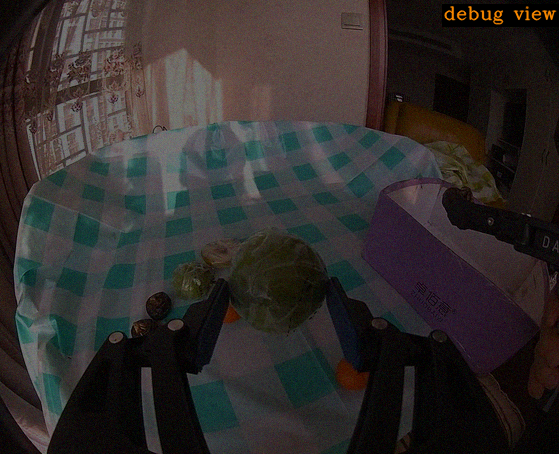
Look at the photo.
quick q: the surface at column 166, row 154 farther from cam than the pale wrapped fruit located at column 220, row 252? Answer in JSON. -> {"value": true}
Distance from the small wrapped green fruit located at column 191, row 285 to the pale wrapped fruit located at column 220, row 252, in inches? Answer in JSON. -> {"value_in": 2.6}
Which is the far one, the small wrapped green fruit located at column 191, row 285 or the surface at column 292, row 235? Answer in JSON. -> {"value": "small wrapped green fruit located at column 191, row 285"}
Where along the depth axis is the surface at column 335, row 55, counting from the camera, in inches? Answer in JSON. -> {"value_in": 25.2}
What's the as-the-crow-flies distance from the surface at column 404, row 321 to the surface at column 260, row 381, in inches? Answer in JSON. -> {"value_in": 7.7}
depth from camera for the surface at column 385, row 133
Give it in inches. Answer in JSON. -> {"value_in": 20.0}
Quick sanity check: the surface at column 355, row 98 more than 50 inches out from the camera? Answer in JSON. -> {"value": false}
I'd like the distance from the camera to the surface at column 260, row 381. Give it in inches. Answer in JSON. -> {"value_in": 7.1}
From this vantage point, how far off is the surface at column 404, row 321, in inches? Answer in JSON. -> {"value_in": 9.1}
